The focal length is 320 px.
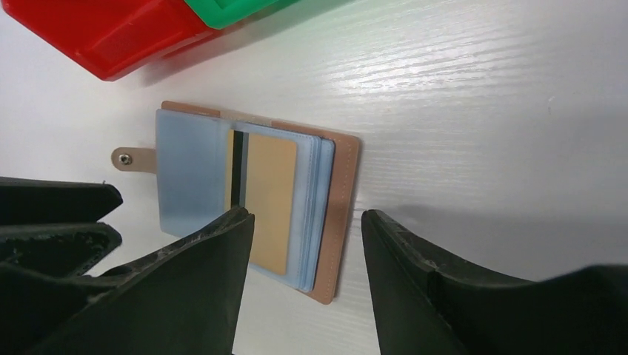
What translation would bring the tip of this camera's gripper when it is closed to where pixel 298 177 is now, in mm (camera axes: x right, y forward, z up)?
(-5, 47, 18)

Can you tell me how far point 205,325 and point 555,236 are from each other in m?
0.143

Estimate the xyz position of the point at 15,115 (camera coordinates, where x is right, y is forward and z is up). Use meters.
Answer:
(-0.402, 0.429, 0.083)

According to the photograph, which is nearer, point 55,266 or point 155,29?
point 55,266

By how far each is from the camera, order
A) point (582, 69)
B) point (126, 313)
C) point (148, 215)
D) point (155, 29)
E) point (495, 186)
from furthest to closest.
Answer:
point (148, 215) → point (155, 29) → point (495, 186) → point (582, 69) → point (126, 313)

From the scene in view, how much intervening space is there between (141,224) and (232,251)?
0.768ft

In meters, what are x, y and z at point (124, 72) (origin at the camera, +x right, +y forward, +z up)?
(-0.135, 0.230, 0.076)

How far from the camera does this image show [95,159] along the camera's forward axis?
13.06 inches

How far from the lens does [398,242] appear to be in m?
0.099

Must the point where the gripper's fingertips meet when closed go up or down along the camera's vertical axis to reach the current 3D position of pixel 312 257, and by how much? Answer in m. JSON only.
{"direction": "down", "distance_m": 0.033}

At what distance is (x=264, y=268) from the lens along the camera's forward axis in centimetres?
21.9

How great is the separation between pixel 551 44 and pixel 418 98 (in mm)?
54

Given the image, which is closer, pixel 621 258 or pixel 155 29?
pixel 621 258

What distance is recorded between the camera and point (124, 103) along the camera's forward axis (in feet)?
0.947

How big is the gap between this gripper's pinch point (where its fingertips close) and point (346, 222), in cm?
4.6

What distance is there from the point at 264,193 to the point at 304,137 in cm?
5.0

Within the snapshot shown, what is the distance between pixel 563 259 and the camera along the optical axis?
0.443 ft

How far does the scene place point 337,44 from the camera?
17.3 centimetres

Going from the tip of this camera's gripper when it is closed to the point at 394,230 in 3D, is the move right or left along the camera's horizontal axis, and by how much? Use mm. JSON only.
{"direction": "right", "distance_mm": 32}

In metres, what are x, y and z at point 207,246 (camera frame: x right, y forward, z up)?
(-0.030, 0.094, -0.021)

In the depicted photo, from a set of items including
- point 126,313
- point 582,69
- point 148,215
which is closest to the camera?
point 126,313

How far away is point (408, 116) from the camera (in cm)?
15.9

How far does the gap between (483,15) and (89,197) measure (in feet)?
0.775

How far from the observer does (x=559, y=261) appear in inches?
5.35

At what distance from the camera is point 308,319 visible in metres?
0.216

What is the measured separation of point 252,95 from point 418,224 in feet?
0.427

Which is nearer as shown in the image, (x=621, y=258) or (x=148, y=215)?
(x=621, y=258)
